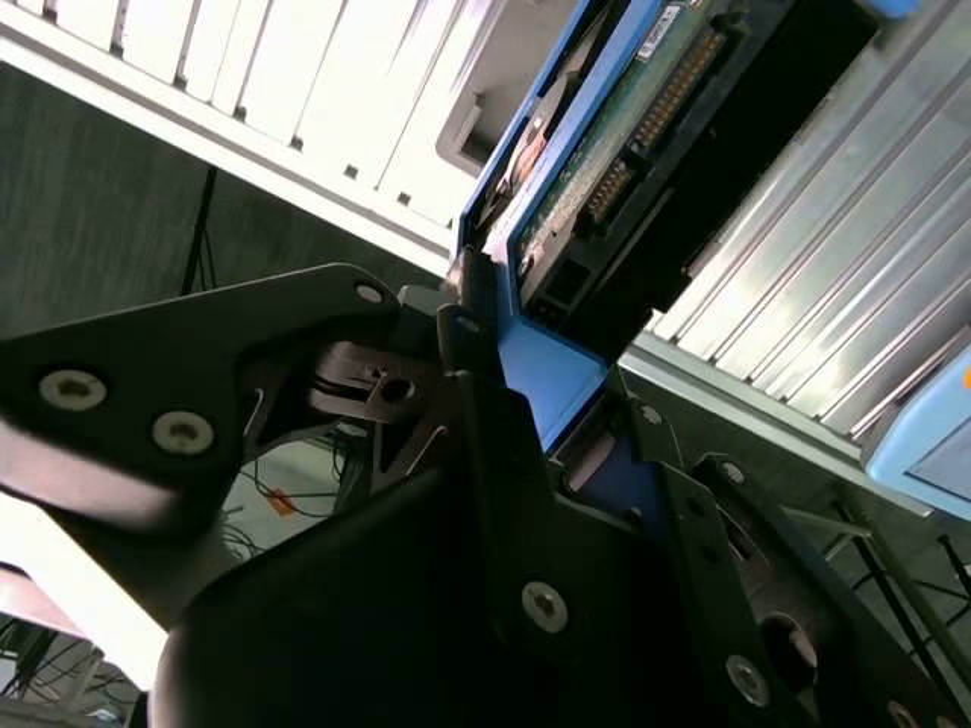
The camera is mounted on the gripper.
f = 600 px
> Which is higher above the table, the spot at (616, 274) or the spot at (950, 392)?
spot at (616, 274)
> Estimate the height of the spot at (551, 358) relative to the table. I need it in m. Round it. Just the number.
0.31
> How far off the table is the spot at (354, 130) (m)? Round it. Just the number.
0.00
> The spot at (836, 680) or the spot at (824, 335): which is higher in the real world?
spot at (836, 680)
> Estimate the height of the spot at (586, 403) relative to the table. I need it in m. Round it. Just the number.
0.31
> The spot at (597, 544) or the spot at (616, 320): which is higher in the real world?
spot at (597, 544)
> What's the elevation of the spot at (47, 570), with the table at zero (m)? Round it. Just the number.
0.37
